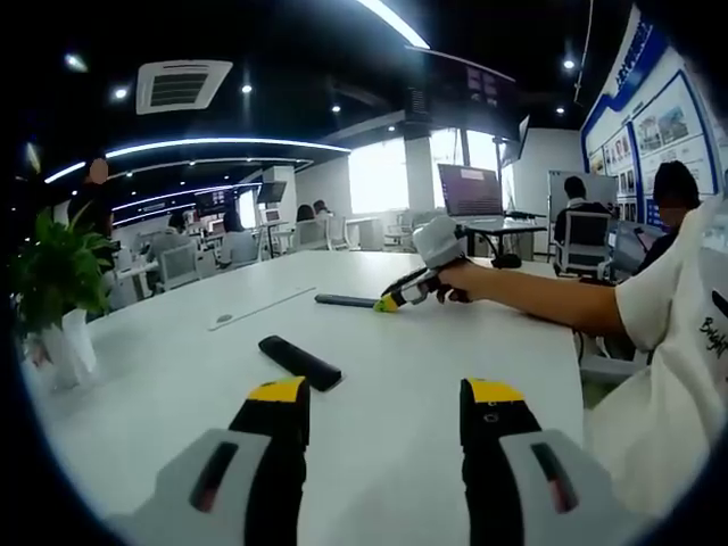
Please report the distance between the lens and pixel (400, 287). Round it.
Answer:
Its depth is about 41 centimeters.
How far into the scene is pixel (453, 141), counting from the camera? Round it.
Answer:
The depth is 416 centimeters.
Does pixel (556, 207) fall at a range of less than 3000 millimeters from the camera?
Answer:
Yes
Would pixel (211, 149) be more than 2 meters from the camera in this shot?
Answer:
Yes
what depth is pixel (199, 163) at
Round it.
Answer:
The camera is 387 centimeters from pixel (199, 163).
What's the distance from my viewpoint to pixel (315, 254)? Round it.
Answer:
112 centimeters, roughly.
